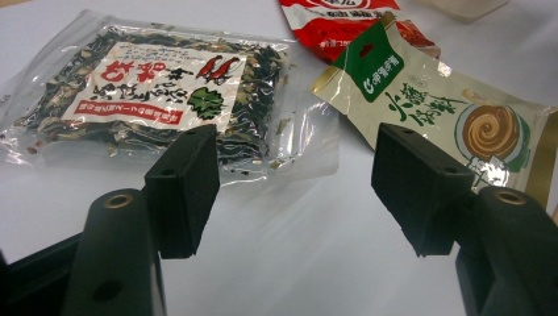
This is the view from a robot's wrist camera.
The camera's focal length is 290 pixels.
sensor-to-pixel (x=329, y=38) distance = 0.267 m
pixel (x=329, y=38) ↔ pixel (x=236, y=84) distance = 0.104 m
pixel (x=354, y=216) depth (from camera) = 0.184 m
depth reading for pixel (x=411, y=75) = 0.260 m
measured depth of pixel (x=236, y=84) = 0.231 m
